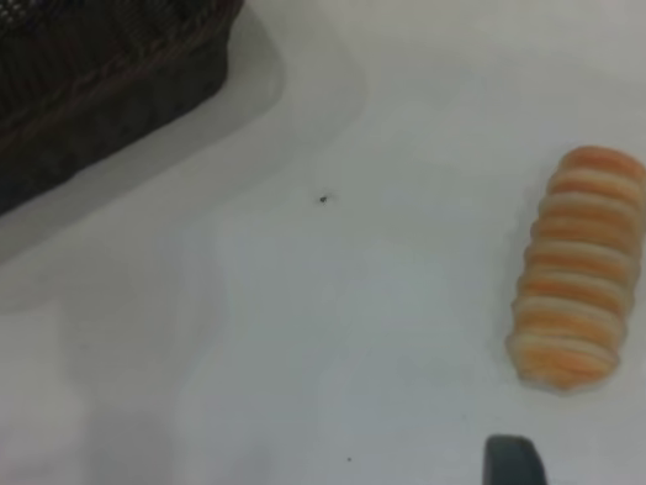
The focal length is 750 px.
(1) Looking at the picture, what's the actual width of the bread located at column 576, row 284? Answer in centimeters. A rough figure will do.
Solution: Around 6 centimeters
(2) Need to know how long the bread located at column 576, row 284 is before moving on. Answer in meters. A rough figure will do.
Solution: Around 0.15 meters
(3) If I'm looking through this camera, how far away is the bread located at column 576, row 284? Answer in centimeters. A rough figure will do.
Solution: Around 42 centimeters
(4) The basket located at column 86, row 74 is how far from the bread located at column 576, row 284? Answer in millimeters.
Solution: Around 328 millimeters
